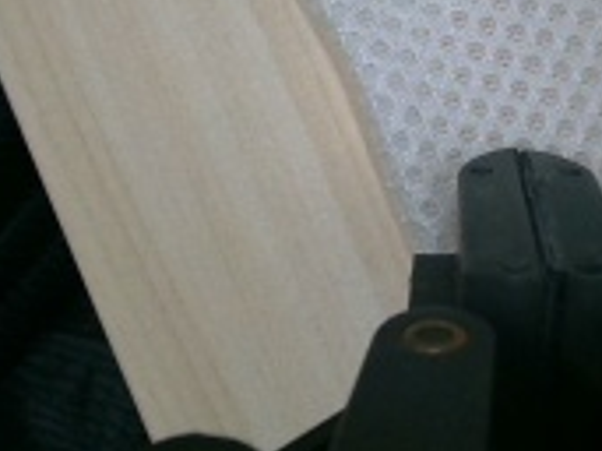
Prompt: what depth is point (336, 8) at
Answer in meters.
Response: roughly 0.119 m

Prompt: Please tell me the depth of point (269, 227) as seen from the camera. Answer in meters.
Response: roughly 0.125 m

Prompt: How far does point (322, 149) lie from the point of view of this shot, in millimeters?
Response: roughly 121 mm

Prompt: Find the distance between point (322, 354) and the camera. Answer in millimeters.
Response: roughly 123 mm

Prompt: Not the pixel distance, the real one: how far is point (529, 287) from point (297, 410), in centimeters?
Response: roughly 6.4 cm

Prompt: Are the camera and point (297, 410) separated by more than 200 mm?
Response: nope

